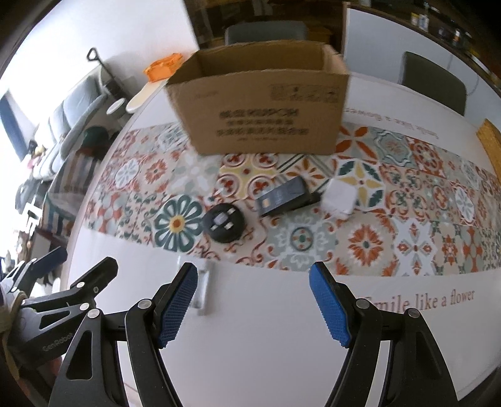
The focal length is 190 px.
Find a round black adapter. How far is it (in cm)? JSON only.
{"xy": [224, 226], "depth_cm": 23.6}
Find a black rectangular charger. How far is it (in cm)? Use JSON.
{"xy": [286, 196], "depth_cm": 22.3}
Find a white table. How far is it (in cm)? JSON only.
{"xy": [282, 344], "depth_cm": 19.2}
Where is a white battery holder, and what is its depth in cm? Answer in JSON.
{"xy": [204, 288], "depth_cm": 22.6}
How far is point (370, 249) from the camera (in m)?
0.221
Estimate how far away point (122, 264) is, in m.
0.262
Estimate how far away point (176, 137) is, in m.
0.365
